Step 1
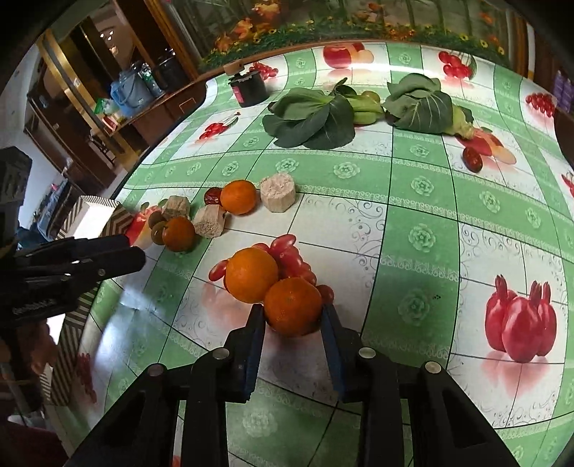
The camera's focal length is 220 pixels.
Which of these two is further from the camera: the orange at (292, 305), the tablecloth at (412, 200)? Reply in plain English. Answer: In terms of distance to the camera, between the orange at (292, 305) and the tablecloth at (412, 200) the larger belongs to the tablecloth.
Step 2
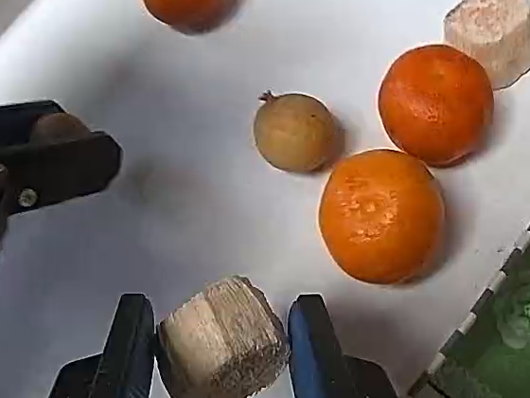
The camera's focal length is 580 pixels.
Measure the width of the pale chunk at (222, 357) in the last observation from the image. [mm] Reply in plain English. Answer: Width-wise, the pale chunk at (222, 357) in the last observation comes in at 27 mm.
